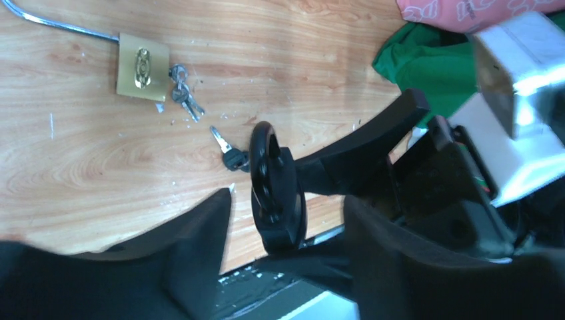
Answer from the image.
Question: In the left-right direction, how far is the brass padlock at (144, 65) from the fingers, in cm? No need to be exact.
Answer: 14 left

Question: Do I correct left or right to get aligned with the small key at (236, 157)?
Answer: left

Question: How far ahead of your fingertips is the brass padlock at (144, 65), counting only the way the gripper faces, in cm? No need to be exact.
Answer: 16

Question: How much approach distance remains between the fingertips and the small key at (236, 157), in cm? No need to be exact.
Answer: 16

